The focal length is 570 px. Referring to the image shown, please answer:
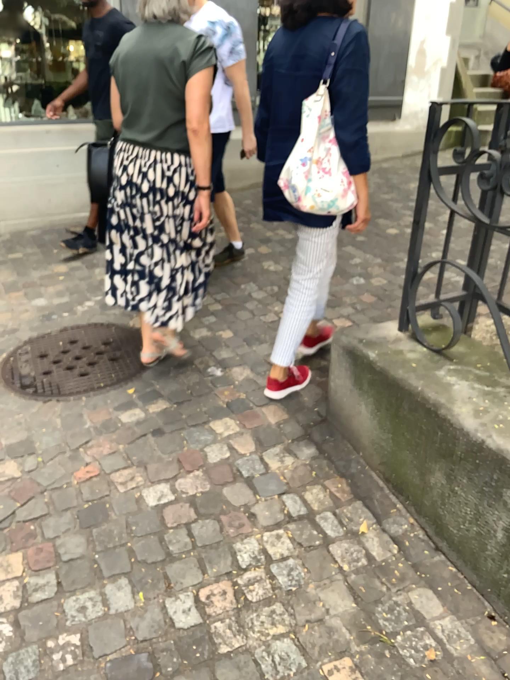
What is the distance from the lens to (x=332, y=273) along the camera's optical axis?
12.0ft

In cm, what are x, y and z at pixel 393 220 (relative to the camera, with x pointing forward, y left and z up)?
(452, -110, 89)

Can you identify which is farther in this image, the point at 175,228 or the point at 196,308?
the point at 196,308

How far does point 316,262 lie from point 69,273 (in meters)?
2.09

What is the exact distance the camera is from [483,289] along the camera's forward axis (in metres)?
2.14

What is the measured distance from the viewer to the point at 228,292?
340cm

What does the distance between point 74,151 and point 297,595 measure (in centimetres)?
397

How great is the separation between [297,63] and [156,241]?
2.87 feet

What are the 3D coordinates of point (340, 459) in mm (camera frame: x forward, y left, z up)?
(2109, -317, -468)

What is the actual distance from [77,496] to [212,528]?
18.9 inches

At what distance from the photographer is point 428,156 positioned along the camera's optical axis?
6.08 ft

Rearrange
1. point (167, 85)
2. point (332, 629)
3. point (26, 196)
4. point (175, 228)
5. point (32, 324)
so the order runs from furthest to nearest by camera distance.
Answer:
point (26, 196) > point (32, 324) > point (175, 228) > point (167, 85) > point (332, 629)

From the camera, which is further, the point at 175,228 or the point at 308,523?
the point at 175,228

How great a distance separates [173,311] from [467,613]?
1.57 m

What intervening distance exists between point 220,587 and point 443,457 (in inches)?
29.6

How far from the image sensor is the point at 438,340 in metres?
2.11

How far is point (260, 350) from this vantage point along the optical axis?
2783 mm

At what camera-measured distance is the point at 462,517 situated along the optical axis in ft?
5.43

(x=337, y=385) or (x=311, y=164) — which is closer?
(x=311, y=164)

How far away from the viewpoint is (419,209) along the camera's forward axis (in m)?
2.01

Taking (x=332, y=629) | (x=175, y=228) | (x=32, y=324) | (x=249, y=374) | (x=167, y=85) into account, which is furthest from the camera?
(x=32, y=324)

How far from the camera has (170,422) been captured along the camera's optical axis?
2.28 m

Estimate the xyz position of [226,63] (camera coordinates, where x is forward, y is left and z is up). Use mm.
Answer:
(2984, 147, 1402)
